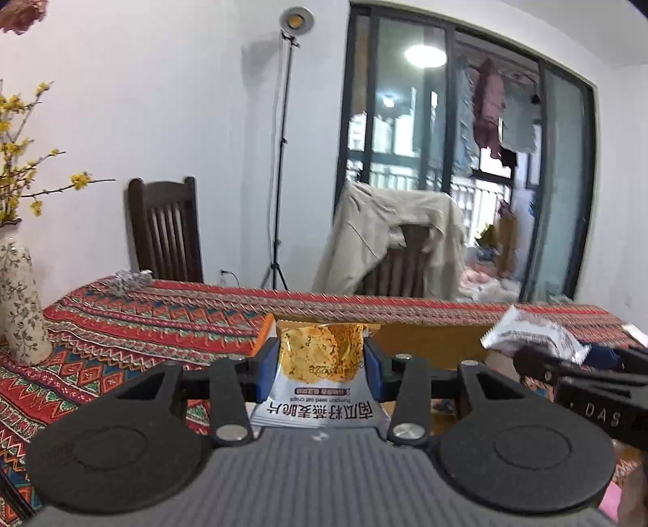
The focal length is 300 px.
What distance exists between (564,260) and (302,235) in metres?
2.327

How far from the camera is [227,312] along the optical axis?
1.657 feet

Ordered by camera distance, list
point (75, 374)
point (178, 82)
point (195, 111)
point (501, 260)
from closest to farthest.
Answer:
point (75, 374) < point (178, 82) < point (195, 111) < point (501, 260)

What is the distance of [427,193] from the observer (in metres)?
1.099

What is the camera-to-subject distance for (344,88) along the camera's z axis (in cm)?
170.0

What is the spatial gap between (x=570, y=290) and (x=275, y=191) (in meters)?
2.659

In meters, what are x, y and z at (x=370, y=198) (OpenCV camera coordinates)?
(0.184, -0.270, 1.114)

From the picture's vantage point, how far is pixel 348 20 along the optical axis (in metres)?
1.547

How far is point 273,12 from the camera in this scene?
138.5 cm

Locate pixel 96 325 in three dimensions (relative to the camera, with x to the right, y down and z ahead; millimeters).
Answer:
(-369, 90, 391)

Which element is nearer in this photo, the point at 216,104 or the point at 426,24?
the point at 216,104

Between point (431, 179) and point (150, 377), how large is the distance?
7.048 feet

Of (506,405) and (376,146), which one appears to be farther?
(376,146)

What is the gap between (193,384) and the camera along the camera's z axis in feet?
0.285

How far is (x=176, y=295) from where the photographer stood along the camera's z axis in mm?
543

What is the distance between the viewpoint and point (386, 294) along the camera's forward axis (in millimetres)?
1192

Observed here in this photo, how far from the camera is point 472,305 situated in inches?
23.98

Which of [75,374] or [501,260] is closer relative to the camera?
[75,374]

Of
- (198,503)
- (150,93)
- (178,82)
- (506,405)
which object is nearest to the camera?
(198,503)

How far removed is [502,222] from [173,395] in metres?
4.193

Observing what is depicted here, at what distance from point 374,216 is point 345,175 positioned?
872mm

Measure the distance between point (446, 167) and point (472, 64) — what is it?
1.453 m

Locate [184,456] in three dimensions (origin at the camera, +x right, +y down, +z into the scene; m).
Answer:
(-0.027, 0.037, 0.047)
